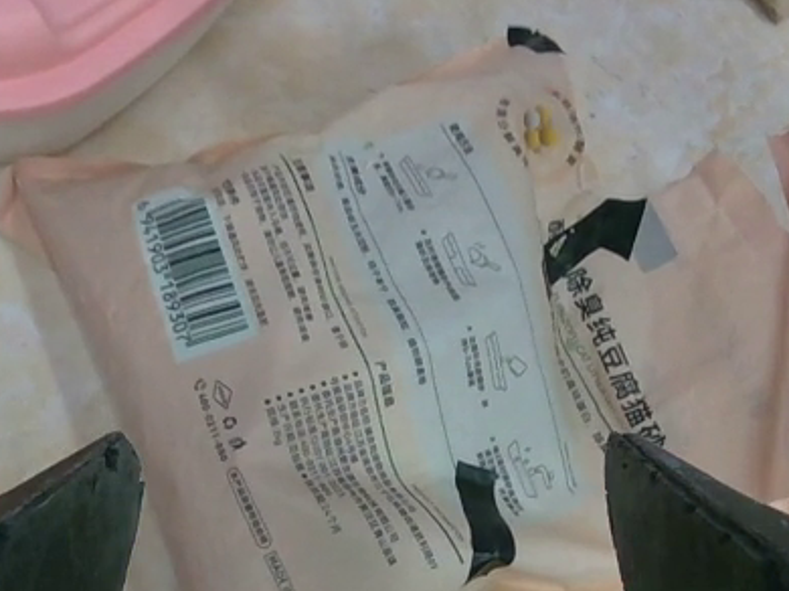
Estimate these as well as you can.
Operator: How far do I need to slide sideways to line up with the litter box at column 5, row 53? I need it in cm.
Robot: About 13.0cm to the left, I think.
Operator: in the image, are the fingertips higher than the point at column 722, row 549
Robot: Yes.
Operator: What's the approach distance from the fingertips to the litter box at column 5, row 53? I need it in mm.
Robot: 174mm from the fingertips.
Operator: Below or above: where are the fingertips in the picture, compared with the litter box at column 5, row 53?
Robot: The fingertips appear below the litter box at column 5, row 53 in the picture.
